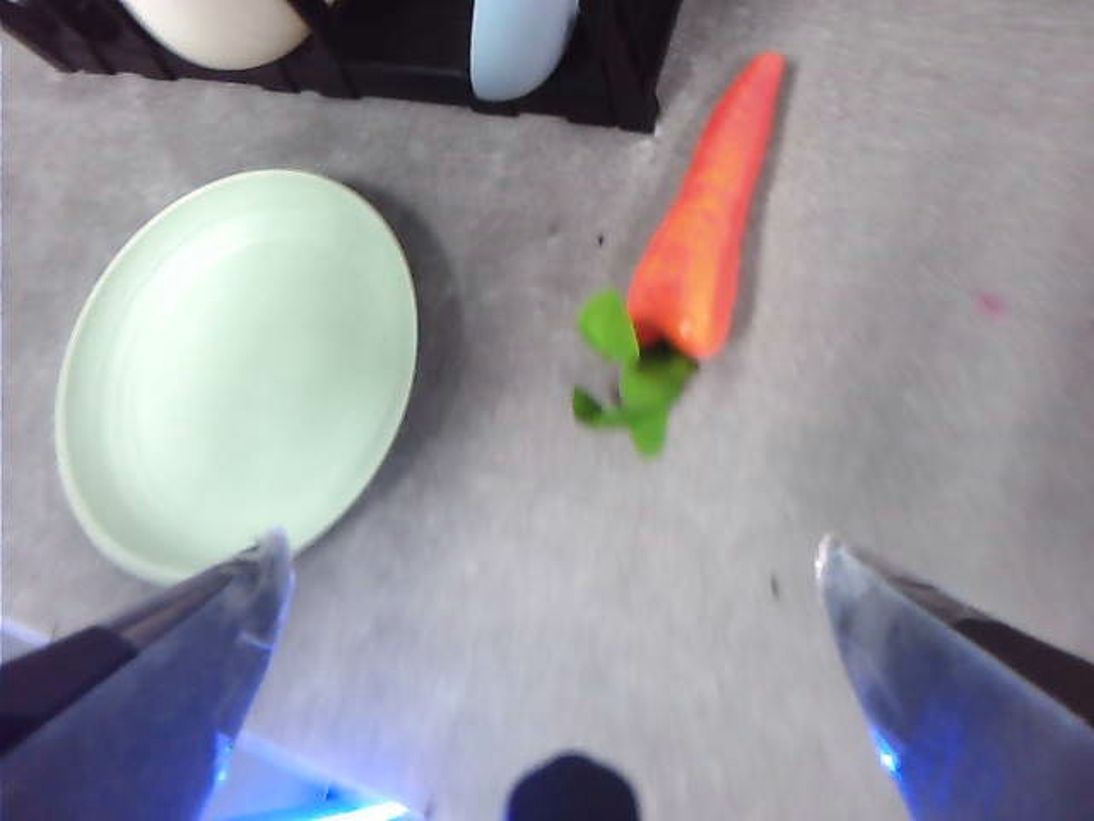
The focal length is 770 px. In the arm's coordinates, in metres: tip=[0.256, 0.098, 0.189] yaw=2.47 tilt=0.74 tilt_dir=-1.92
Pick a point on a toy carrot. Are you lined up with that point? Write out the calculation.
Toy carrot: pixel (701, 240)
Where the gripper would land, going straight down: (684, 619)
Error right in the image: about 0.017 m
Error up in the image: about 0.140 m
Image right, in the arm's axes = (cos(yaw), sin(yaw)) = (cos(2.47), sin(2.47)) = (-0.783, 0.622)
Image up, in the arm's axes = (-sin(yaw), cos(yaw)) = (-0.622, -0.783)
Move = error right * image right + error up * image up = 0.017 * (-0.783, 0.622) + 0.140 * (-0.622, -0.783) = (-0.100, -0.099) m
New position = tip + move = (0.256, 0.098) + (-0.100, -0.099) = (0.156, -0.001) m
Length of the move = sqrt((-0.100)^2 + (-0.099)^2) = 0.141 m
Lined up (within 0.02 m)? 0.141 >= 0.02, so no
